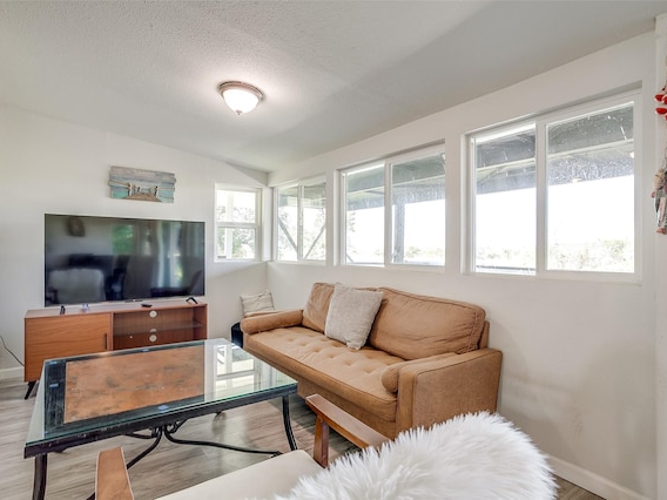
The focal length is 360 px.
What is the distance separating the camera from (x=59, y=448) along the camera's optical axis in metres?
1.31

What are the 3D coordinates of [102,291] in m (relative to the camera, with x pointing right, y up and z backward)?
(-2.26, -0.41, -3.48)

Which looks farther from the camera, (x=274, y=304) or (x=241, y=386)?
(x=274, y=304)

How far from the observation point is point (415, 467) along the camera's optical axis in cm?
64

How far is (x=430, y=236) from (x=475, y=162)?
2.10 feet

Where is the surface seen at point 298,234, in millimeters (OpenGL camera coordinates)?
(-432, 195, -4458)

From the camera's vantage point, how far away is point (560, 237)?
6.97ft

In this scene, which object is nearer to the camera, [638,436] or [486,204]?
[638,436]

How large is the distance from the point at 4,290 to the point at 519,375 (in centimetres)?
433

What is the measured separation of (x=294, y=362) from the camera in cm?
252

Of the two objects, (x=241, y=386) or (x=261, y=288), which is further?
(x=261, y=288)

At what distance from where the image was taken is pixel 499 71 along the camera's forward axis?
211 centimetres

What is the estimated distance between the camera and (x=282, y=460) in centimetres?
127

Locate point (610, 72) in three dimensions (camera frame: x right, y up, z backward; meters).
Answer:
(1.37, 0.89, -1.84)

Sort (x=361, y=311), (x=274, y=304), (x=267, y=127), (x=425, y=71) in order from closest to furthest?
(x=425, y=71) → (x=361, y=311) → (x=267, y=127) → (x=274, y=304)

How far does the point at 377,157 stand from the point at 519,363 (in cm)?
200

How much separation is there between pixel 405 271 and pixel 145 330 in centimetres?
270

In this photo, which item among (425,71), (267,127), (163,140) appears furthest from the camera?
(163,140)

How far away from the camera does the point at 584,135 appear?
6.71 feet

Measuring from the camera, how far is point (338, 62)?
7.18ft

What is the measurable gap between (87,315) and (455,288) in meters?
3.14

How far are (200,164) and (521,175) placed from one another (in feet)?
11.6

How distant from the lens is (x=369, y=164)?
3481 millimetres
